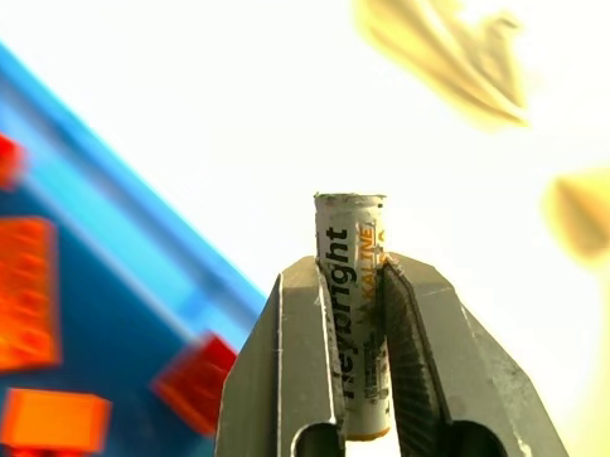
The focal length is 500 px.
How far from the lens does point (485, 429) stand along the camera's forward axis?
0.191ft

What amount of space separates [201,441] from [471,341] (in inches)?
6.09

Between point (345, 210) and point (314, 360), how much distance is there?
0.114 ft

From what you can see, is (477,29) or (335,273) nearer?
(335,273)

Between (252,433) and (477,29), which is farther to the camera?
(477,29)

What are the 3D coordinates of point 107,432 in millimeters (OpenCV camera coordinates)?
(-73, 75, 180)

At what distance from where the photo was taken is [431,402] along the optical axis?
62mm

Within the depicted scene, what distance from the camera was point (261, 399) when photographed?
0.202ft

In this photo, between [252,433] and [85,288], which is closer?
[252,433]

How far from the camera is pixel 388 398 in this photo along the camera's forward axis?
0.315 ft

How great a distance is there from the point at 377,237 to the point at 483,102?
320 mm

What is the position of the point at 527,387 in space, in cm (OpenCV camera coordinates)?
(2.8, 2.0, 6.3)

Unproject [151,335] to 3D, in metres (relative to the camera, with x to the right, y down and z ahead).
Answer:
(-0.063, 0.044, 0.203)

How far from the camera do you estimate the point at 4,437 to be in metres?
0.164

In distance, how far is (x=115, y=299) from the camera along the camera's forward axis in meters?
0.204

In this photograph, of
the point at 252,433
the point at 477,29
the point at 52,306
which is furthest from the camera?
the point at 477,29

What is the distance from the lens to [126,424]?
0.184 meters

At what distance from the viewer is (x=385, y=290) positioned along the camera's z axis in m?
0.092

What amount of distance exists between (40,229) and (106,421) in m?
0.083

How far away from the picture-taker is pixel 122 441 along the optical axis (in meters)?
0.180

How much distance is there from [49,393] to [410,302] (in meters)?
0.152

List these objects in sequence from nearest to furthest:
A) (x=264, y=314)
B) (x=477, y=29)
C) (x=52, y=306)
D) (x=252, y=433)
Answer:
(x=252, y=433) < (x=264, y=314) < (x=52, y=306) < (x=477, y=29)

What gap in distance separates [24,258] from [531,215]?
32.1 centimetres
